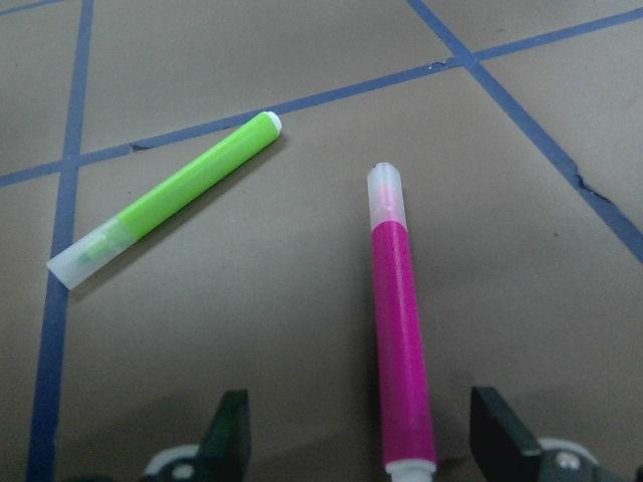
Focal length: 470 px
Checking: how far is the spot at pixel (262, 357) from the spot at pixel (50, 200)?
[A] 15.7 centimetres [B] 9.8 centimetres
A
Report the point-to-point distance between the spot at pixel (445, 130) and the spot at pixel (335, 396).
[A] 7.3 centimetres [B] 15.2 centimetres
B
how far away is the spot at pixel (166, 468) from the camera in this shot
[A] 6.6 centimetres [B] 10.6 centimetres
B
